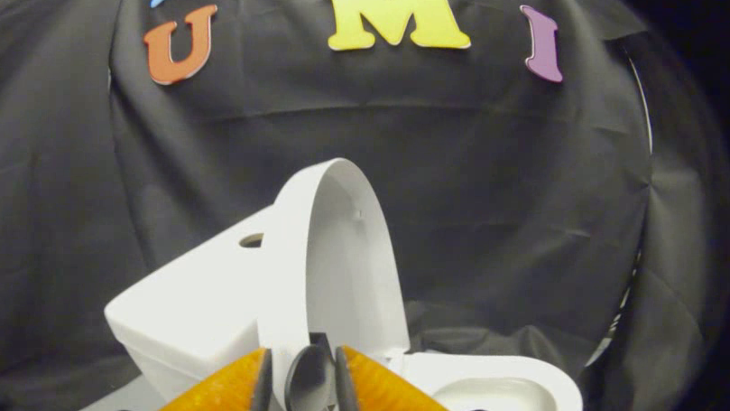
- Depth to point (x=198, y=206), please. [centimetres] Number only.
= 97.9
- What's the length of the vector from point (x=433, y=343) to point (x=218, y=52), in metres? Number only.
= 1.489
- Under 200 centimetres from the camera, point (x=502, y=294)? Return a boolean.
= true
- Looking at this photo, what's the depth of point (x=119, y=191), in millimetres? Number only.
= 907
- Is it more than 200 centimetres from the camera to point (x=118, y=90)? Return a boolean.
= false
